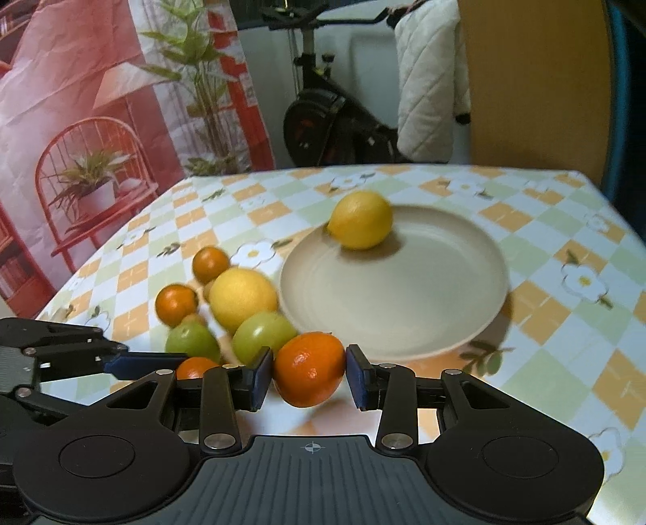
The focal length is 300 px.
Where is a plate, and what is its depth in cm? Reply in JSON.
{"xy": [404, 307], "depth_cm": 23.2}
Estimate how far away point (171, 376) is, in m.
0.086
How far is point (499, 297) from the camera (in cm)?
19.0
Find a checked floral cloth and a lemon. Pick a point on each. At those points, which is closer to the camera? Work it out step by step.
Checked floral cloth: at (565, 315), depth ≈ 18.2 cm
Lemon: at (360, 219), depth ≈ 26.8 cm
Comparison: 18.2 < 26.8
Closer to the camera: checked floral cloth
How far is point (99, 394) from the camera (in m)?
0.227
